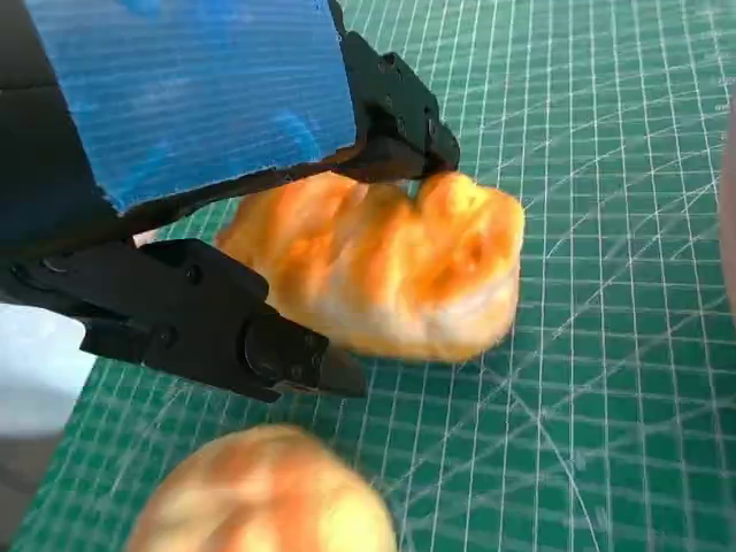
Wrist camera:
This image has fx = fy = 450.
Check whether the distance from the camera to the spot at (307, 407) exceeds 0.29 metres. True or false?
False.

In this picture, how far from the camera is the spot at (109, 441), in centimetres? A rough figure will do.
19 centimetres from the camera.

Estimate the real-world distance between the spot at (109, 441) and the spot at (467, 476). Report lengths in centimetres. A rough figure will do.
Best guess: 15 centimetres.

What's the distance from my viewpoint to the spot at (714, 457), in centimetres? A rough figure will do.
13 centimetres or so.

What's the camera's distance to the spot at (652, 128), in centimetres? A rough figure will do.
Roughly 19 centimetres from the viewpoint.

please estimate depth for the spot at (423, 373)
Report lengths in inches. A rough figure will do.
Depth: 6 inches.

